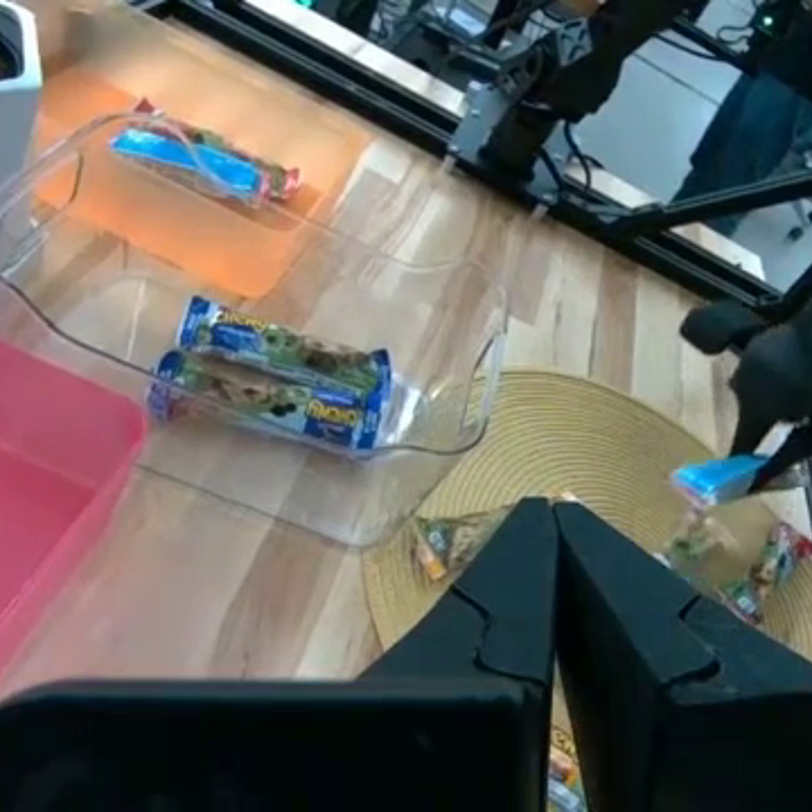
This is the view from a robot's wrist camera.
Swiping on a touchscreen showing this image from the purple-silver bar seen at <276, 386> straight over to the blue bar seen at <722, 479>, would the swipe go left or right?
right
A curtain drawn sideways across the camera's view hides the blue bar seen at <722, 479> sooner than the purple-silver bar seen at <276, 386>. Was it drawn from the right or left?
right
